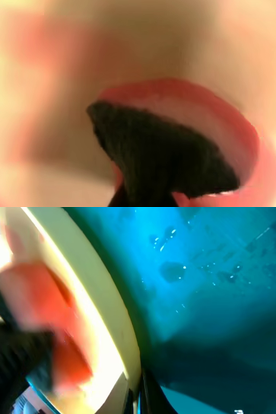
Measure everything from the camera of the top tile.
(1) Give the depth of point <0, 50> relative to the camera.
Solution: Approximately 8.6 cm.
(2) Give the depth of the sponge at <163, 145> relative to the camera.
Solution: Approximately 8.8 cm.
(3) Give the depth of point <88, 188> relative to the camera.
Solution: Approximately 10.2 cm.
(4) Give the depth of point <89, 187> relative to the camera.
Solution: Approximately 10.2 cm.
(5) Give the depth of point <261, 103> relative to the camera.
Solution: Approximately 8.5 cm.
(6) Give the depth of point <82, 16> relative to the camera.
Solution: Approximately 8.1 cm.
